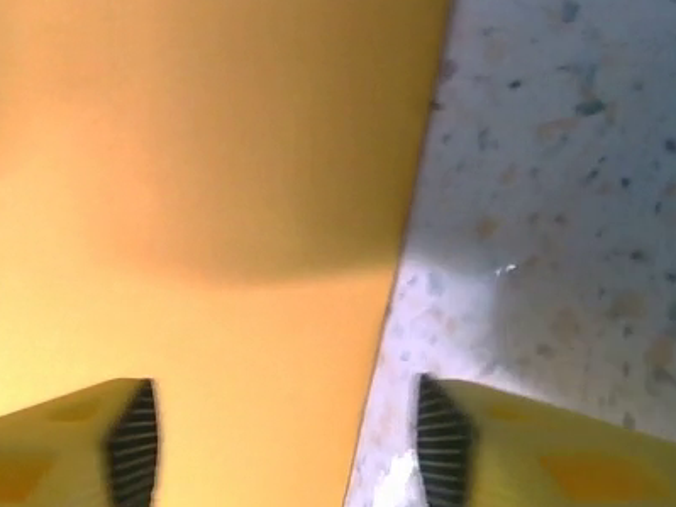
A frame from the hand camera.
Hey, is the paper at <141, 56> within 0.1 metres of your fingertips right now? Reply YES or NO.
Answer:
YES
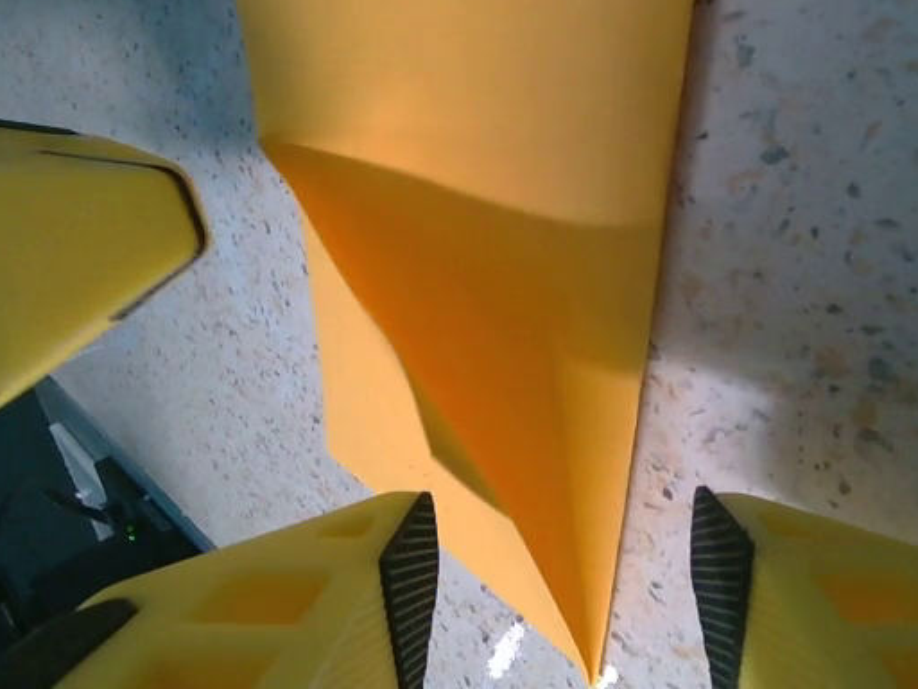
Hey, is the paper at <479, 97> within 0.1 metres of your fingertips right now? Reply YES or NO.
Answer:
YES
